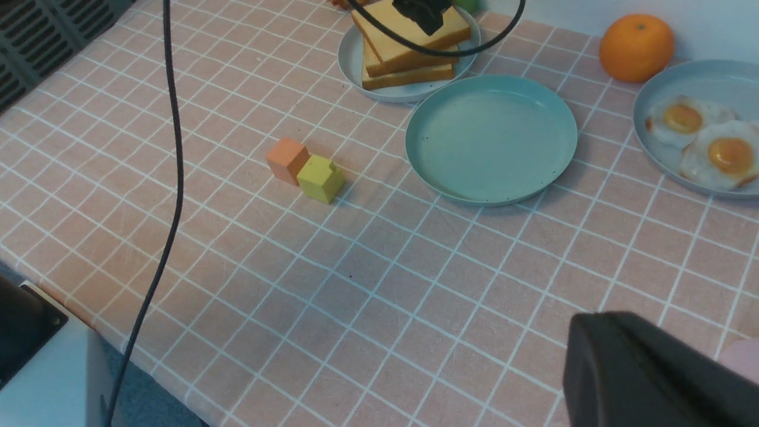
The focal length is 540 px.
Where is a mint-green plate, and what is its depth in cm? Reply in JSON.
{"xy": [491, 132], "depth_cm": 63.4}
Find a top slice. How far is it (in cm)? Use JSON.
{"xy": [394, 54], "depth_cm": 66.5}
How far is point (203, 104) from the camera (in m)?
0.746
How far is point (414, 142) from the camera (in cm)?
63.2
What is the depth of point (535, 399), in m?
0.457
